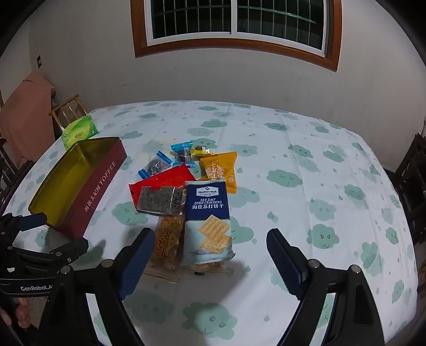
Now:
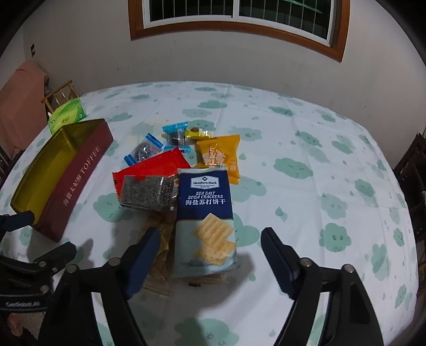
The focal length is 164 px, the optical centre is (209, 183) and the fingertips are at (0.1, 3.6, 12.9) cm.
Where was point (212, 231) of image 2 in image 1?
[213, 228]
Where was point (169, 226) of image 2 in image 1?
[179, 226]
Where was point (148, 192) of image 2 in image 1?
[163, 200]
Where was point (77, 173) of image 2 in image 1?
[97, 184]
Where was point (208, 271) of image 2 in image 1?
[210, 258]
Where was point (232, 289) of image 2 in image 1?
[231, 278]
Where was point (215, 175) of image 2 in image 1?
[215, 186]
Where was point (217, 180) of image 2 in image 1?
[217, 189]
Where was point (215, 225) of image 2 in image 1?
[216, 223]
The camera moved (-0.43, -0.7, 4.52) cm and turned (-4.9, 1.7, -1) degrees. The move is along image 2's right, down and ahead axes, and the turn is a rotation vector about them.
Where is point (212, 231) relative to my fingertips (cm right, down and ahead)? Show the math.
Match in image 1: (213, 228)
Lens distortion: small
Without the rotation = (213, 228) rotated by (4.9, -1.7, 1) degrees = (207, 213)
Shift in y = 213 - 231 = -18 px
Pixels from centre = 213 - 183 = 30 px
Depth = (focal length * move down - pixels from centre * move ahead) / shift = (164 * (-0.7) - 30 * 4.52) / (-18) = (-114.8 - 135.6) / (-18) = -250.4 / (-18) = 13.9 cm
Right of the camera = (x - centre x) * depth / focal length = (212 - 209) * 13.9 / 164 = 0.3 cm
Down from the camera = (y - centre y) * depth / focal length = (231 - 183) * 13.9 / 164 = 4.1 cm
From the fingertips = (right, down, depth) - fingertips = (0.3, 4.1, 13.9) - (0.1, 3.6, 12.9) = (0.2, 0.5, 1.0) cm
Between the fingers? maybe
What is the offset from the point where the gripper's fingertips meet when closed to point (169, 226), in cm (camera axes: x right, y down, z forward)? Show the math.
Match in image 1: (179, 226)
Lens distortion: small
Without the rotation = (179, 226) rotated by (4.9, -1.7, 1) degrees = (174, 211)
Shift in y = 211 - 226 = -15 px
Pixels from centre = 211 - 183 = 28 px
Depth = (focal length * move down - pixels from centre * move ahead) / shift = (164 * (-0.7) - 28 * 4.52) / (-15) = (-114.8 - 126.56) / (-15) = -241.36 / (-15) = 16.1 cm
Right of the camera ~ -4.1 cm
Down from the camera ~ 4.3 cm
From the fingertips = (right, down, depth) - fingertips = (-4.1, 4.3, 16.1) - (0.1, 3.6, 12.9) = (-4.2, 0.7, 3.2) cm
Between the fingers? no
